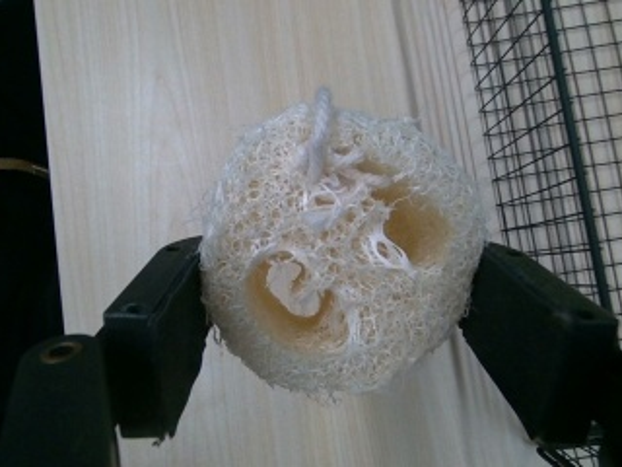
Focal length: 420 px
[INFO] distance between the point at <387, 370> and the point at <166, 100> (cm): 21
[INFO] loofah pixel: <341, 248>
